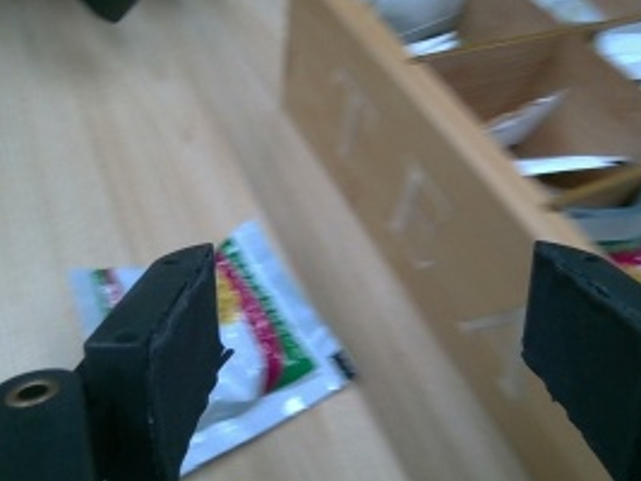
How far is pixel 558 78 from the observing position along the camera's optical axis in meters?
0.204

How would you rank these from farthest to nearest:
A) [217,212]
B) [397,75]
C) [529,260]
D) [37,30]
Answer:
[37,30], [217,212], [397,75], [529,260]

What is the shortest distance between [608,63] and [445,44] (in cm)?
6.6

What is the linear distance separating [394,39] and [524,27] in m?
0.068

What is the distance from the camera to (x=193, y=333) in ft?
0.266

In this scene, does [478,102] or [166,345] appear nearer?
[166,345]

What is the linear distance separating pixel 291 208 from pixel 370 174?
1.63 inches

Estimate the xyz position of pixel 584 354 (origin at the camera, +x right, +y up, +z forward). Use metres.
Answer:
(0.041, -0.018, 0.080)

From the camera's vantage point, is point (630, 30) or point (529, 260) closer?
point (529, 260)

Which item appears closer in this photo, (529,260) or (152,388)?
(152,388)

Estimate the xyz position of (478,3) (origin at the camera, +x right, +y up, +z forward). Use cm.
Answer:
(7.0, 10.5, 22.9)

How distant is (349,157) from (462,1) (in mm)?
91

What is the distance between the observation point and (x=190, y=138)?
0.248m

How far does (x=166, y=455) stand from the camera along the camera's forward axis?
0.229 ft

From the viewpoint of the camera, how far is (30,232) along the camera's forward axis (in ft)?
0.679

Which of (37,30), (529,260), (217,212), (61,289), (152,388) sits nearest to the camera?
(152,388)

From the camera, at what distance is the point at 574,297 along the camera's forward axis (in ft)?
0.270

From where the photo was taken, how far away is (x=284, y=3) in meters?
0.332

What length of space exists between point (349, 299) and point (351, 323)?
0.41 inches

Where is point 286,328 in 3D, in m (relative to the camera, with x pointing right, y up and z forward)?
(-0.012, -0.030, 0.182)

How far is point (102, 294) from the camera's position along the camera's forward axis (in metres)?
0.193

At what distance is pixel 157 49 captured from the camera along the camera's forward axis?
0.947 ft
